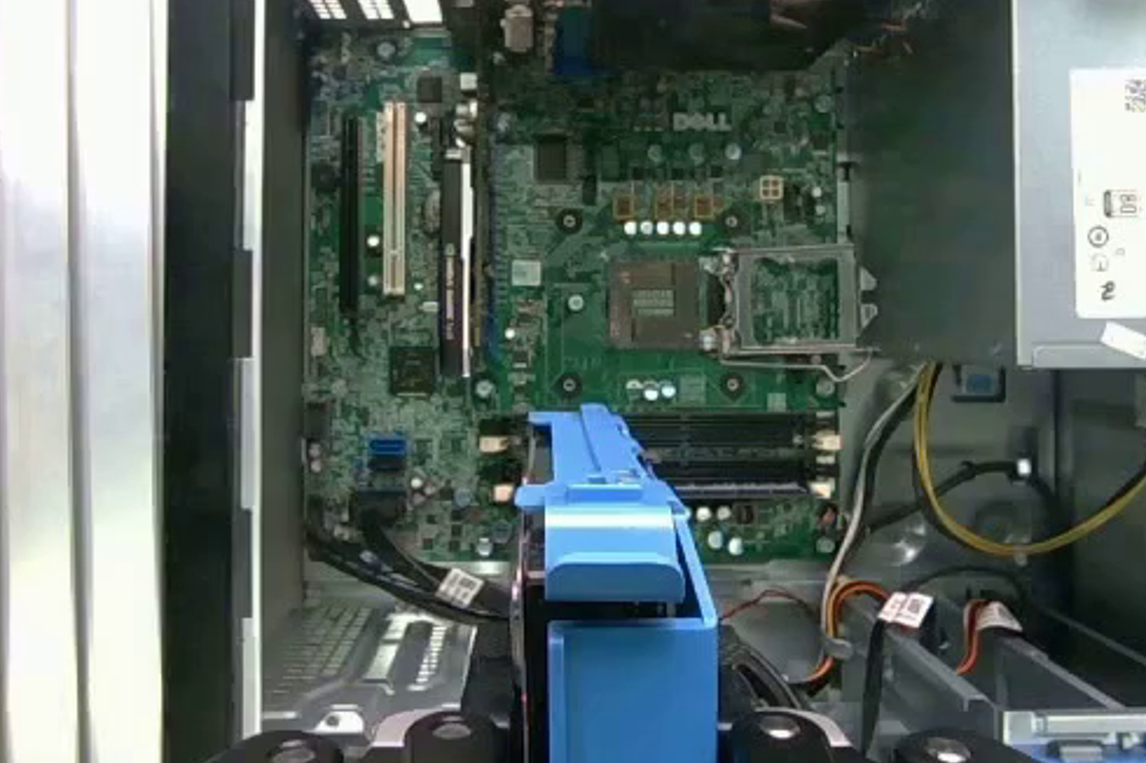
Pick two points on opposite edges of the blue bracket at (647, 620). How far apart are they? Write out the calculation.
True size: about 2.1 cm
Endpoints: (549, 631), (714, 614)
Size in the image = sqrt((714 - 549)^2 + (631 - 614)^2) = 166 px
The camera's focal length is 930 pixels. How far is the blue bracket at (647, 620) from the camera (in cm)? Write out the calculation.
Depth = focal length * true size / size in the image = 930 * 2.1 / 166 = 11.8 cm
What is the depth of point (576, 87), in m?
0.427
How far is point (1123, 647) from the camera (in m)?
0.352
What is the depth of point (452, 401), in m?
0.422
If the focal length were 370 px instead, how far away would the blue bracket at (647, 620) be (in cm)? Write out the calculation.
Depth = focal length * true size / size in the image = 370 * 2.1 / 166 = 4.7 cm
